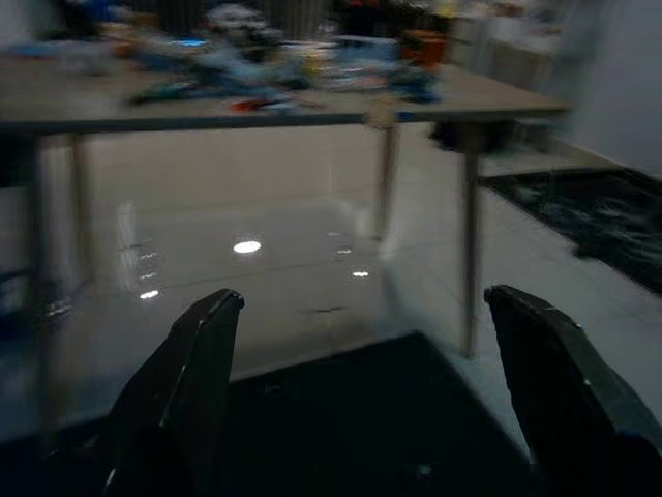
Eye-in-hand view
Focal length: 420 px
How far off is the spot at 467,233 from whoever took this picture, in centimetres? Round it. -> Approximately 100cm.
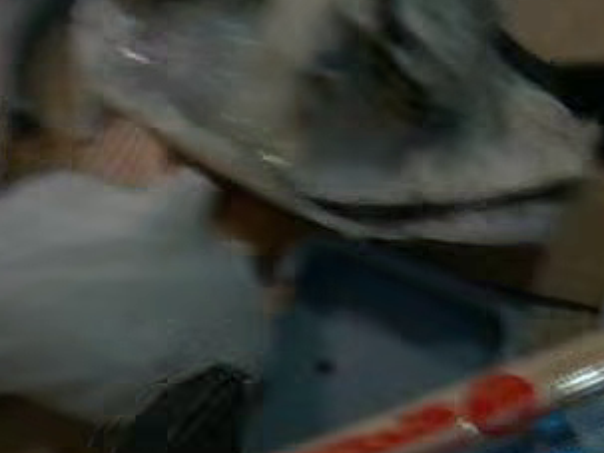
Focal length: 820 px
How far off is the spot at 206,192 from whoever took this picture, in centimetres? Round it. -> Approximately 15cm.
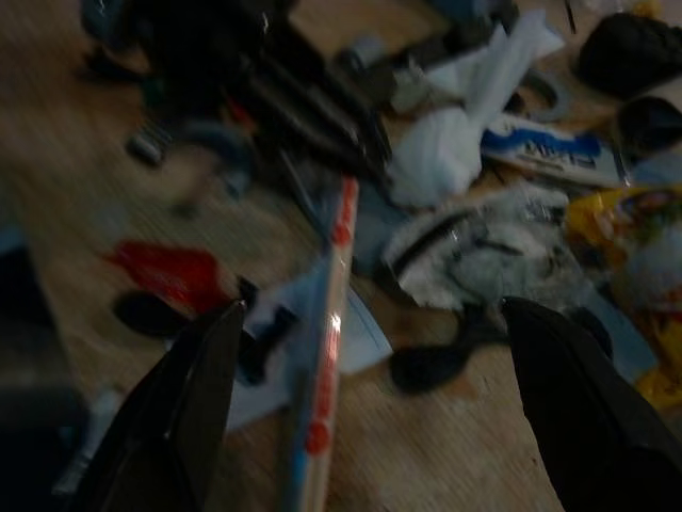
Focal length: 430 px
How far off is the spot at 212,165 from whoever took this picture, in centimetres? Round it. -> Approximately 26cm.
